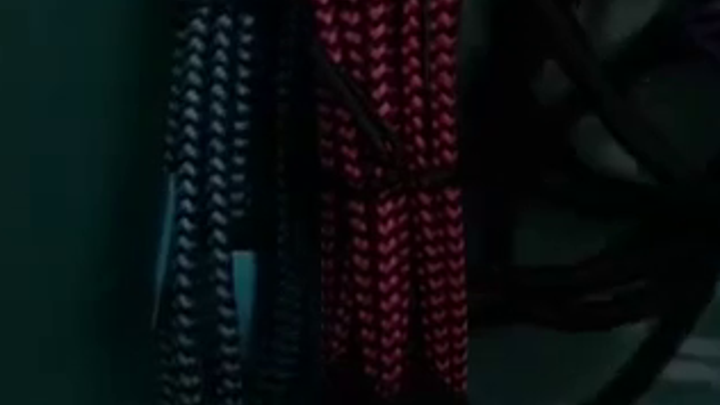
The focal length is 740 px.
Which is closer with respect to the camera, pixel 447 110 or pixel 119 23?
pixel 447 110

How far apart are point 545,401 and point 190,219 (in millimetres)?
69

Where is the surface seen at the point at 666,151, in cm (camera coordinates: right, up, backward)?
(4.6, 0.7, -11.4)

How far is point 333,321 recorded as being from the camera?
107 millimetres

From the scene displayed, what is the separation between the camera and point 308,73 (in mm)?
112

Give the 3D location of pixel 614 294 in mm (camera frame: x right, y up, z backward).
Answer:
(40, -15, -119)

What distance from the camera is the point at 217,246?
11.6 cm

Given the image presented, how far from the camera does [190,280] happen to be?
11.6 centimetres

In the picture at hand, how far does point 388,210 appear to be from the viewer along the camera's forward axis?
10.5cm

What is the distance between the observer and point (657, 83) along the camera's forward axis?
12.2 cm

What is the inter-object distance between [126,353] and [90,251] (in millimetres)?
20

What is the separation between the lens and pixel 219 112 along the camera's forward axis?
0.376ft

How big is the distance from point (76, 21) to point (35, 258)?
4.3 cm

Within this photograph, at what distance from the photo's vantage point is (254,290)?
0.116 meters

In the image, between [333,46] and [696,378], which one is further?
[696,378]

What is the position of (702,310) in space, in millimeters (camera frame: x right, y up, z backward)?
(58, -18, -126)

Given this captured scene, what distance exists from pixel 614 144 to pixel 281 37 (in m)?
0.054

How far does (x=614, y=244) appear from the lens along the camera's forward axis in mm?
122

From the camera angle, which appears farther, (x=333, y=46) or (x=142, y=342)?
(x=142, y=342)

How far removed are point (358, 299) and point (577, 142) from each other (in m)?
0.044
